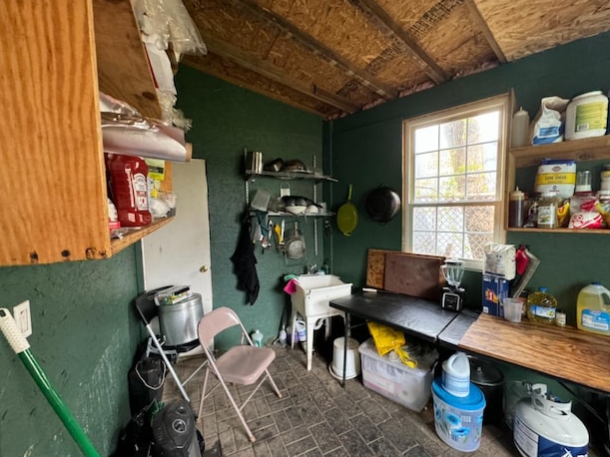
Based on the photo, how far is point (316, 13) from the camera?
4.89 ft

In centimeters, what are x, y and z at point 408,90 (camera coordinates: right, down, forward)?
(94, -125, 222)

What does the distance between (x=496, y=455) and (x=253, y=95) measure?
3329 mm

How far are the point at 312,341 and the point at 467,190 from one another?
2003mm

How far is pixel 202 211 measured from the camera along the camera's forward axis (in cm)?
231

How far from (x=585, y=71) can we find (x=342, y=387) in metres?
2.70

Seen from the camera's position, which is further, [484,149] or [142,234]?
[484,149]

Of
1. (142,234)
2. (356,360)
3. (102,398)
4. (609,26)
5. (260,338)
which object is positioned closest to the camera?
(142,234)

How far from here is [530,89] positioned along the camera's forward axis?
165cm

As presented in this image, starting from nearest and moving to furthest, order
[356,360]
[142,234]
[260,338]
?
1. [142,234]
2. [356,360]
3. [260,338]

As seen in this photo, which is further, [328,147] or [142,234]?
[328,147]

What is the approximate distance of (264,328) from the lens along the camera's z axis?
2.66m

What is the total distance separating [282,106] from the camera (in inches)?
105

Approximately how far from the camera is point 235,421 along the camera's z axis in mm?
1704

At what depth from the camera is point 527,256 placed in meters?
1.67

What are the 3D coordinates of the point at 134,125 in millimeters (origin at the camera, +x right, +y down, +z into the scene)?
(-413, -250, 585)

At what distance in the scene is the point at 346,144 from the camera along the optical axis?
2734 mm

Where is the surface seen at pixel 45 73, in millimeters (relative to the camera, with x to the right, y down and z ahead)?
(-395, -236, 367)

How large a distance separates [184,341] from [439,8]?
9.27 ft

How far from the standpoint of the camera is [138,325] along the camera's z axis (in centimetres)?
201

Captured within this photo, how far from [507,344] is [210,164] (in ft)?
8.47

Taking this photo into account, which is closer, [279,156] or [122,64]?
[122,64]

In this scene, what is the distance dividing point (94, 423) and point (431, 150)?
283cm
